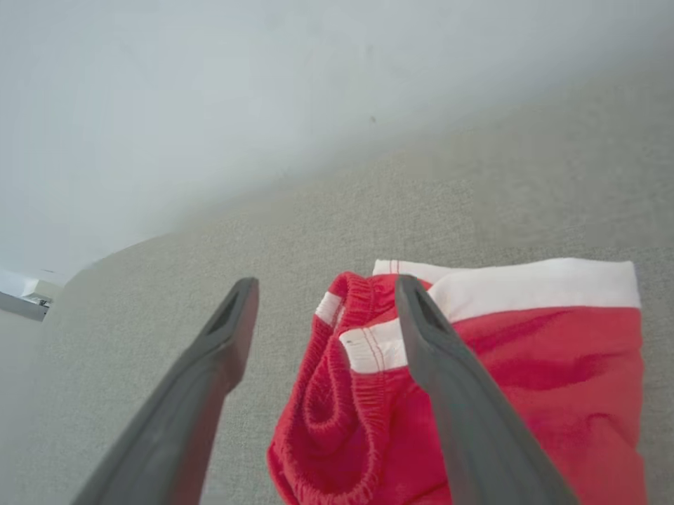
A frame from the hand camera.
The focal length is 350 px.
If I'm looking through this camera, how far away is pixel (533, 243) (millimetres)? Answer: 205 mm
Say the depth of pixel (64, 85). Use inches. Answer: 14.9 in
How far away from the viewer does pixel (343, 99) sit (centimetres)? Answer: 41.6 cm
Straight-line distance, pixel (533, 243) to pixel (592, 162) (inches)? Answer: 3.3 in
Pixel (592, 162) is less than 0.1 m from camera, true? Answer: nope
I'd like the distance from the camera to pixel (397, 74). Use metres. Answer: 0.398 m
